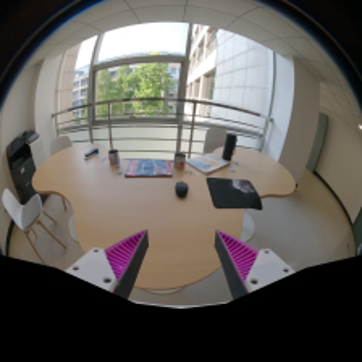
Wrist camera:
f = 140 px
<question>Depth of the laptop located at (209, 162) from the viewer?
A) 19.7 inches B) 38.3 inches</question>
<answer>B) 38.3 inches</answer>
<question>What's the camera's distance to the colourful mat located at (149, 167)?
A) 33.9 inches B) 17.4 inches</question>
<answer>A) 33.9 inches</answer>
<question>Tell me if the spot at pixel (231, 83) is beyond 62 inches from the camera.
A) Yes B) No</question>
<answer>A) Yes</answer>
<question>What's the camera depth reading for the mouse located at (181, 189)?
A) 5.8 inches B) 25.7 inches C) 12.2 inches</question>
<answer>B) 25.7 inches</answer>
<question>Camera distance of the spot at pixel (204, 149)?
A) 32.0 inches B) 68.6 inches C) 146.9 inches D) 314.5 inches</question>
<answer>B) 68.6 inches</answer>
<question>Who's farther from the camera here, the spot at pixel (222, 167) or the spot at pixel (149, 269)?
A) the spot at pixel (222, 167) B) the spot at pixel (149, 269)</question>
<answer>A) the spot at pixel (222, 167)</answer>
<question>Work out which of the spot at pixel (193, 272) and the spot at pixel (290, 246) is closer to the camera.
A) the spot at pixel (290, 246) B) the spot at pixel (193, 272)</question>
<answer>B) the spot at pixel (193, 272)</answer>
